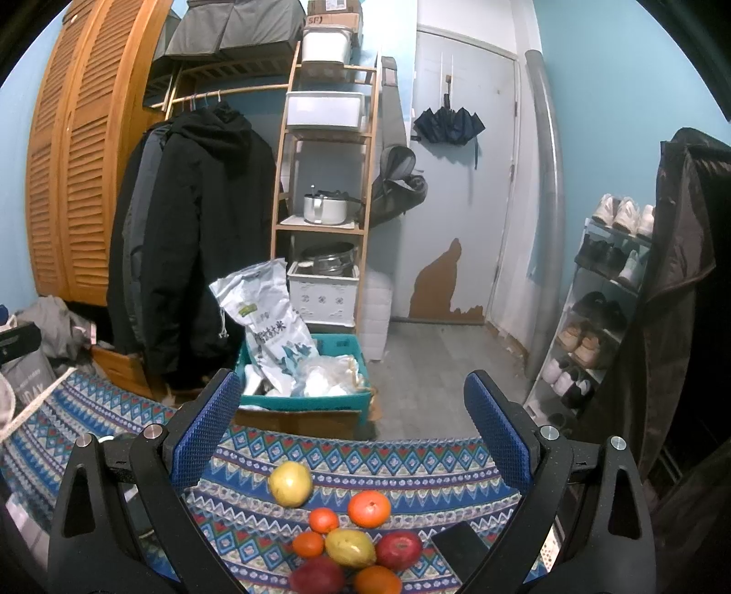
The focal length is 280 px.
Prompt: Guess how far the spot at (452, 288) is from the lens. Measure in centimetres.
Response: 177.8 centimeters

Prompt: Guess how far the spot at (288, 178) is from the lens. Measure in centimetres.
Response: 104.2 centimeters

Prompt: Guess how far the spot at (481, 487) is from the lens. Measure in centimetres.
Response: 38.9 centimeters

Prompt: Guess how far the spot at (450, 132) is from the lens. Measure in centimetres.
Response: 128.6 centimeters

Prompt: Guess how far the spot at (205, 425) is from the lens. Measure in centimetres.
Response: 7.5 centimeters

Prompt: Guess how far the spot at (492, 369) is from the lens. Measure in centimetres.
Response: 137.4 centimeters

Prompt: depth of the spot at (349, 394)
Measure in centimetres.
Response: 66.4 centimeters

